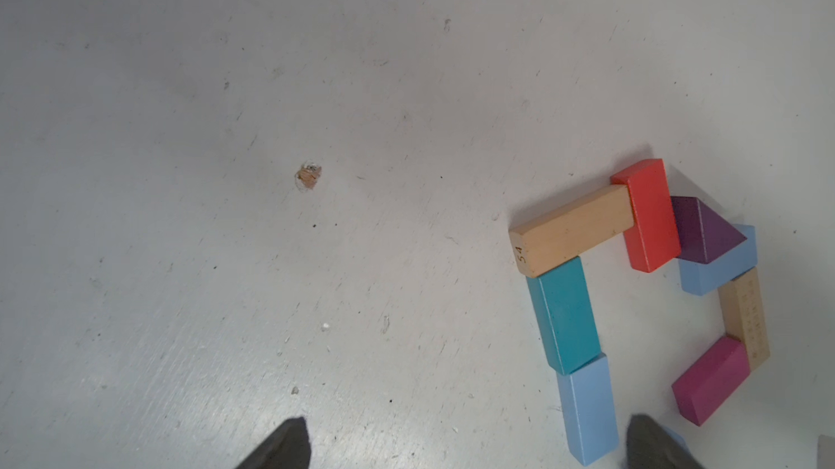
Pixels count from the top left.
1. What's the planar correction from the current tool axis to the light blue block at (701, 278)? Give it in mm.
181 millimeters right, then 71 millimeters down
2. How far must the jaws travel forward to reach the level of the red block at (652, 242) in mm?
around 138 millimeters
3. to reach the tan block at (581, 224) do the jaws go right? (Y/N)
Y
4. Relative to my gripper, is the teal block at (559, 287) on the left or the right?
right
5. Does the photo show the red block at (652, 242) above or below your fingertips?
above
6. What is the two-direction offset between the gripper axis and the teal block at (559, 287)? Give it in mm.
68 millimeters right, then 47 millimeters down
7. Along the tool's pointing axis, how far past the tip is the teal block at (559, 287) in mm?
around 107 millimeters
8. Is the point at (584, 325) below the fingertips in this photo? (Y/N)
N
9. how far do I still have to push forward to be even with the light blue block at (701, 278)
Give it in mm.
around 147 millimeters
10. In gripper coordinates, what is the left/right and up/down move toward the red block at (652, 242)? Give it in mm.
135 millimeters right, then 39 millimeters down
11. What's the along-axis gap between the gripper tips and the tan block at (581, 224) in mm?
around 125 millimeters
